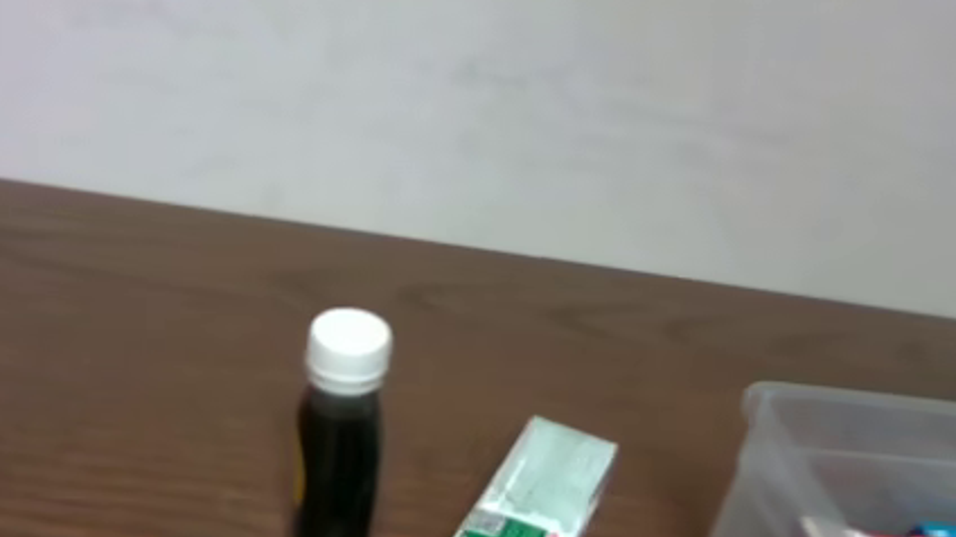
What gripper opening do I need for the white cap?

29 mm

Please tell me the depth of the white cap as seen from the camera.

262 mm

